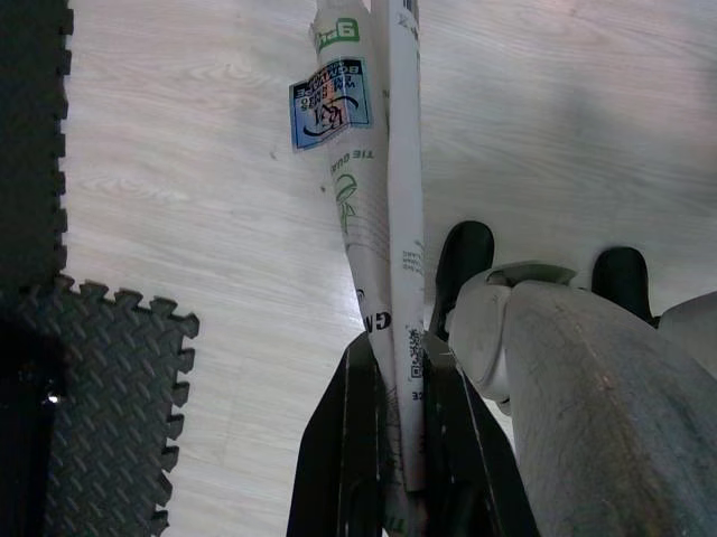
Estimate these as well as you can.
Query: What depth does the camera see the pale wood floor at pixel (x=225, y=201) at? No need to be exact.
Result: Approximately 68 centimetres.
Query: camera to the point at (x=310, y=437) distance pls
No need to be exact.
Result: Approximately 7 centimetres.
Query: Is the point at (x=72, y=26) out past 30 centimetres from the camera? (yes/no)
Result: Yes.
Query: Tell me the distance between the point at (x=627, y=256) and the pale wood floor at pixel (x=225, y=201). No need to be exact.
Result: Approximately 59 centimetres.
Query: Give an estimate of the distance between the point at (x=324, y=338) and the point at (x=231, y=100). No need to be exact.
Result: Approximately 38 centimetres.
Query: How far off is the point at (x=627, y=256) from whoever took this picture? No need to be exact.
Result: Approximately 65 centimetres.
